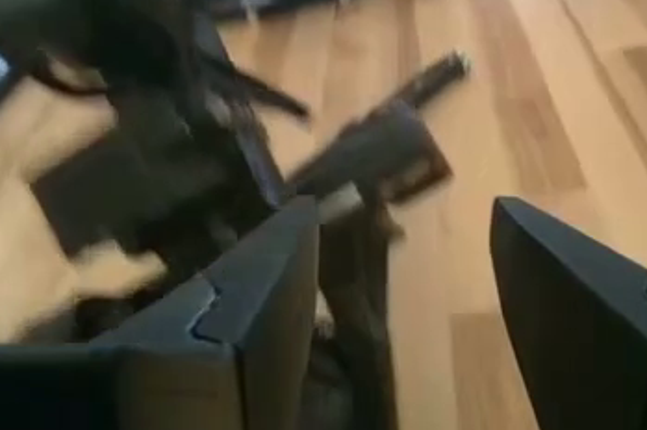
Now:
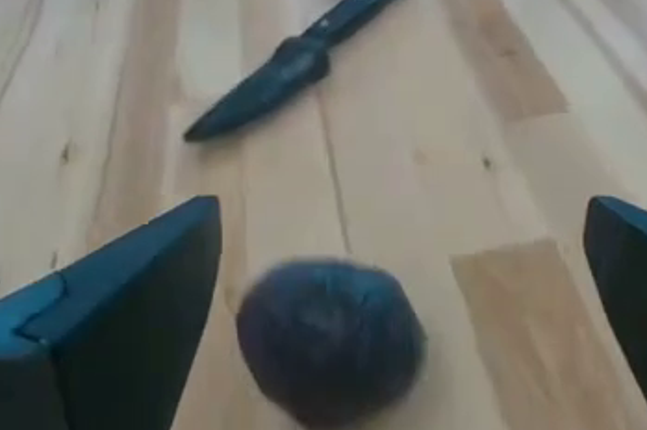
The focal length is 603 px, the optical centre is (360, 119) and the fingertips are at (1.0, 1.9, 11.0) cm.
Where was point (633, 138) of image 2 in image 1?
[640, 214]
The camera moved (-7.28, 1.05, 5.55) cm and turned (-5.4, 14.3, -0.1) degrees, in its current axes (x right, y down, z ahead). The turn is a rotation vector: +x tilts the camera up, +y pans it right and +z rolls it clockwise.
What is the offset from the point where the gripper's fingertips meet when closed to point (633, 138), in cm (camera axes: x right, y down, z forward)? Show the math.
Same point in image 1: (640, 214)
Lens distortion: small
Corrected for the turn = (640, 214) rotated by (5.4, -14.3, 0.1) degrees = (471, 151)
Parallax in x = 471 - 633 = -162 px
Pixels from centre = 471 - 360 = 111 px
Depth = (focal length × move right - pixels from centre × move ahead) / parallax = (603 × (-7.28) - 111 × 5.55) / (-162) = (-4389.84 - 616.05) / (-162) = -5005.89 / (-162) = 30.9 cm
Right of the camera = (x - centre x) × depth / focal length = (633 - 360) × 30.9 / 603 = 14.0 cm
Down from the camera = (y - centre y) × depth / focal length = (138 - 119) × 30.9 / 603 = 1.0 cm
Offset = (right, down, depth) - fingertips = (14.0, 1.0, 30.9) - (1.0, 1.9, 11.0) = (13.0, -0.9, 19.9) cm
Between the fingers? no
